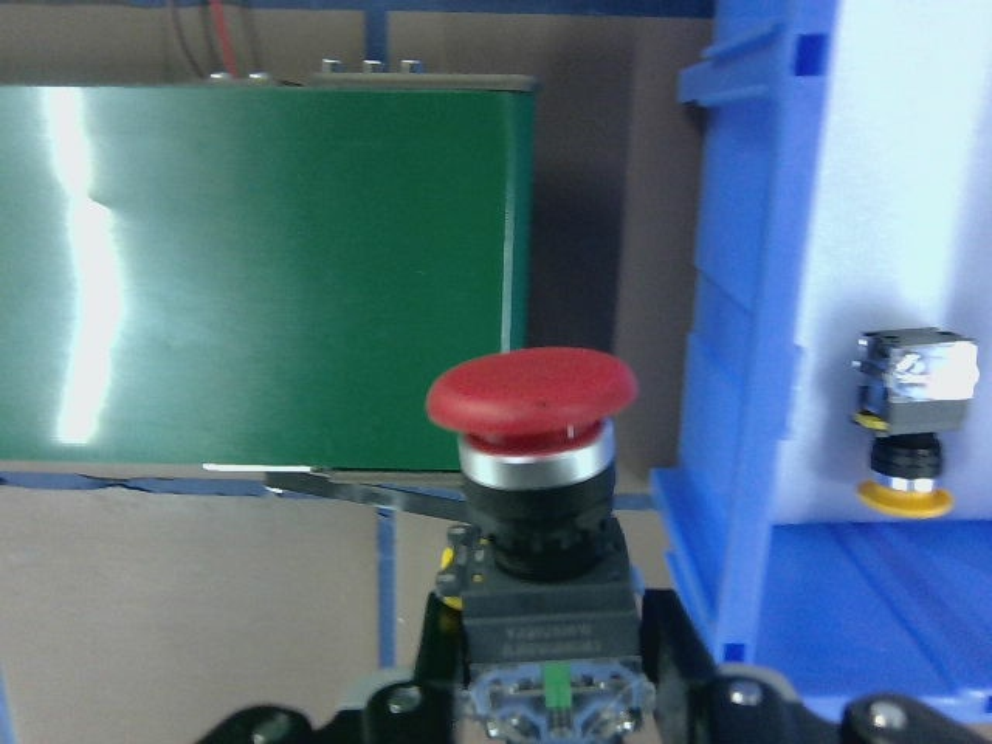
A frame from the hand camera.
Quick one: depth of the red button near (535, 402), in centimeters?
13.1
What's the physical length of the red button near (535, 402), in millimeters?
40
